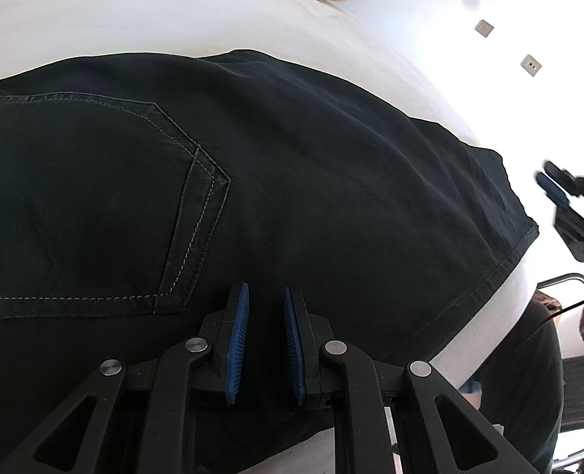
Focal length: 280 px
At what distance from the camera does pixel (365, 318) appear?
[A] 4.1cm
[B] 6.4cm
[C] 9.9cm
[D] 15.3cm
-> D
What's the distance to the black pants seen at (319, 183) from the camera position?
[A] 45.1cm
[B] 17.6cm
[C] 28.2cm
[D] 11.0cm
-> B
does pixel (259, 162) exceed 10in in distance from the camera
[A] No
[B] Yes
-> A
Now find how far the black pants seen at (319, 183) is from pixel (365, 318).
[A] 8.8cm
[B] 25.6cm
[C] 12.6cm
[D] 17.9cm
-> A
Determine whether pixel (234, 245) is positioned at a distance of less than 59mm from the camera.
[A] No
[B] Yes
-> A
